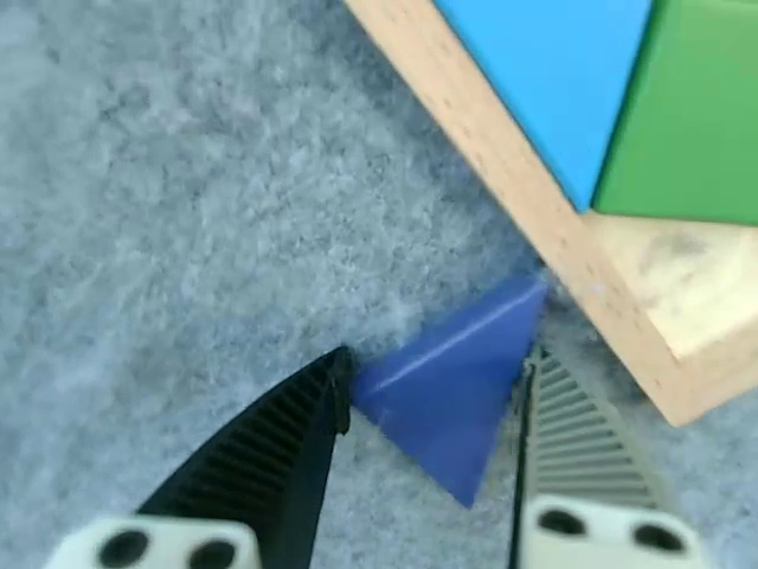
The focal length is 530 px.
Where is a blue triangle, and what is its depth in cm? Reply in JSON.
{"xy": [435, 394], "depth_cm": 11.4}
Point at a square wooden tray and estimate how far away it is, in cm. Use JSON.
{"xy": [667, 289], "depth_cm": 11.2}
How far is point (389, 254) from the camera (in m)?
0.105
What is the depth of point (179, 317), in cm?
10.9
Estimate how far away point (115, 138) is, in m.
0.091
